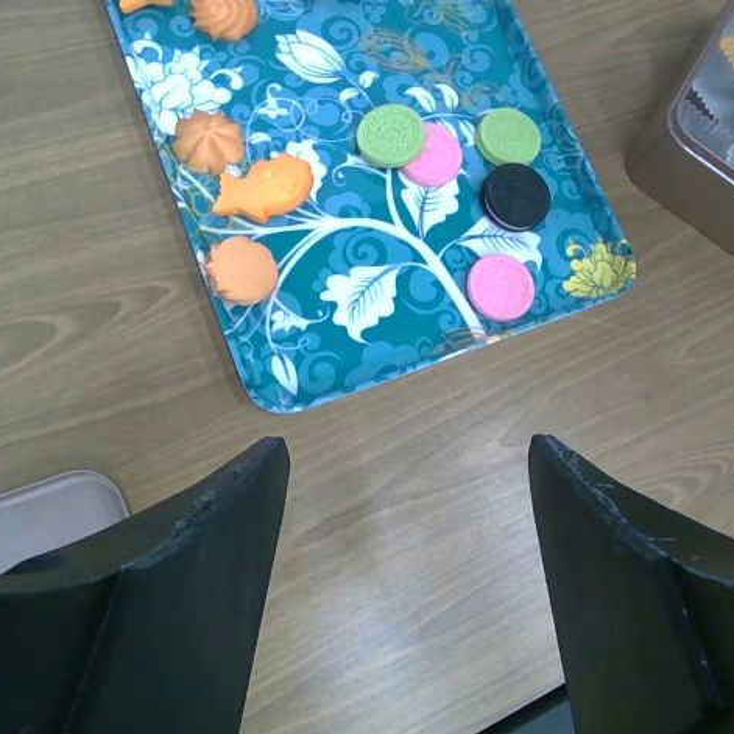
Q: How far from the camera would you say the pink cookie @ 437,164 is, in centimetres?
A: Depth: 39.5 centimetres.
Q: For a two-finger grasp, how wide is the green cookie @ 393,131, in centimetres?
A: My estimate is 4.2 centimetres.
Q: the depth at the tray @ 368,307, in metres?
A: Approximately 0.368 metres.
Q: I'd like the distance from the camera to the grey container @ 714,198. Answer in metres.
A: Its depth is about 0.410 metres.
